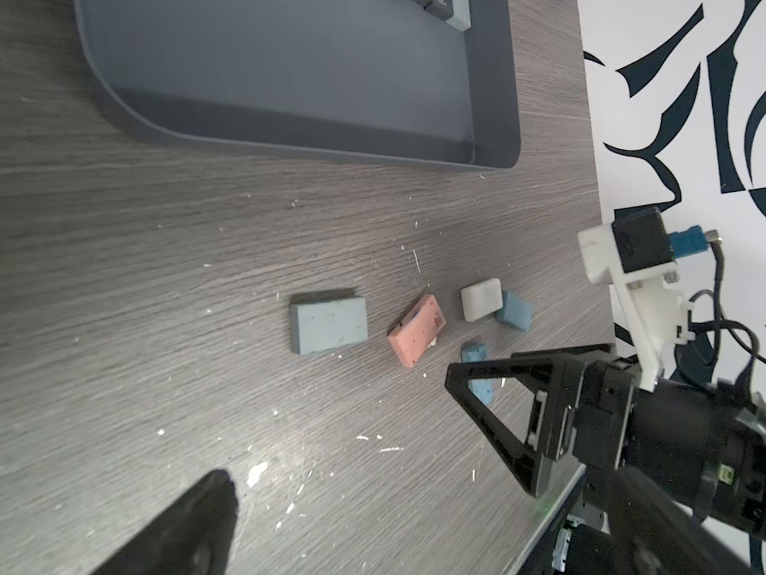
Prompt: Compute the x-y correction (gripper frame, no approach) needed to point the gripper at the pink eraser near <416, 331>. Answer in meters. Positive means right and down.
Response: [0.002, 0.064]

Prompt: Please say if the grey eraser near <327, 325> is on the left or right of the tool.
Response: left

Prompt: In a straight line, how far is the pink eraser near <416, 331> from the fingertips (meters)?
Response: 0.171

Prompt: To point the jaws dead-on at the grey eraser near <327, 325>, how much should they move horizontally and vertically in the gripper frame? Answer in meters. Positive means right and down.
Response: [-0.048, 0.033]

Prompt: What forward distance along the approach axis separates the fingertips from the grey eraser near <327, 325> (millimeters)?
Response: 118

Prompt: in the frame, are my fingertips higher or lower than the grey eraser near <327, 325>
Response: lower

